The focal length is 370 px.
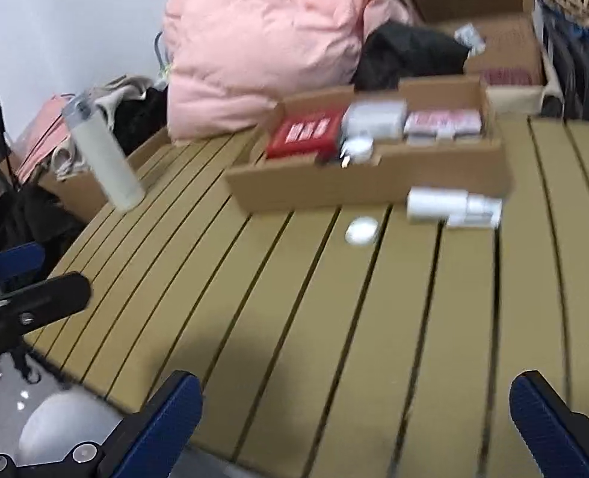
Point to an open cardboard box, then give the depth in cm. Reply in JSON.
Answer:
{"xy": [370, 180], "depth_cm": 36.9}

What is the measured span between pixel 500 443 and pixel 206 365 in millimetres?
247

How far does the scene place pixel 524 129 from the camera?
42.2 cm

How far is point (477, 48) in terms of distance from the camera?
0.55 m

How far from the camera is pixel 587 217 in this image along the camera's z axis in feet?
0.93

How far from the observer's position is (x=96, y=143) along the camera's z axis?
1.717 ft

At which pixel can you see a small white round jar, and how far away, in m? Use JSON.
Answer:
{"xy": [361, 232], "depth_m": 0.365}

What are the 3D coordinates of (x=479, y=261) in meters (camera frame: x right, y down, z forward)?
(0.162, 0.018, 0.296)

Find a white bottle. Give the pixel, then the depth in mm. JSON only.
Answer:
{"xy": [450, 207], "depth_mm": 327}

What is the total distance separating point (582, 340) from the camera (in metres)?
0.21

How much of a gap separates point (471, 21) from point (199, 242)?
59.8cm

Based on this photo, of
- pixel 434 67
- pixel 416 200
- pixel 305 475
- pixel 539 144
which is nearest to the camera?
pixel 305 475

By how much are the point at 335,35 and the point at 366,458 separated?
0.60 metres

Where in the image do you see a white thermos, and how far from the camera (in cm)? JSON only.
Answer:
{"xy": [105, 158], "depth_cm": 54.4}

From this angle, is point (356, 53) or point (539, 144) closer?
point (539, 144)

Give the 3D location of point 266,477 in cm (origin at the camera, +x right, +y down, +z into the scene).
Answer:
(-2.6, 16.6, 22.2)

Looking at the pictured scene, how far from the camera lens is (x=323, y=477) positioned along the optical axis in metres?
0.21

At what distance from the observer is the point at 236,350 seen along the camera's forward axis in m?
0.31

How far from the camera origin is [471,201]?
1.067 ft

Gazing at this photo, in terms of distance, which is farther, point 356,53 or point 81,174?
point 81,174

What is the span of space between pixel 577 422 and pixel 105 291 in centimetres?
51.3
